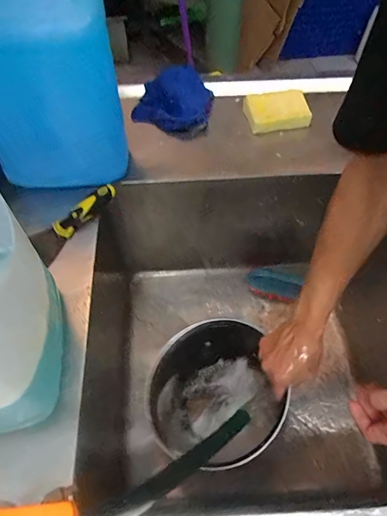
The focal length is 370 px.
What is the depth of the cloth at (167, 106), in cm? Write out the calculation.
Edge pixels: (144, 86), (211, 111)
True span across the view ~ 12.8 cm
Span in pixels = sqrt((211 - 144)**2 + (111 - 86)**2) = 72 px
Depth = focal length * true span / span in pixels = 370 * 12.8 / 72 = 65.8 cm
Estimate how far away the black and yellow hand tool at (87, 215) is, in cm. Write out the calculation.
Edge pixels: (56, 235), (115, 187)
True span across the view ~ 11.3 cm
Span in pixels = sqrt((115 - 56)**2 + (235 - 187)**2) = 76 px
Depth = focal length * true span / span in pixels = 370 * 11.3 / 76 = 55.0 cm
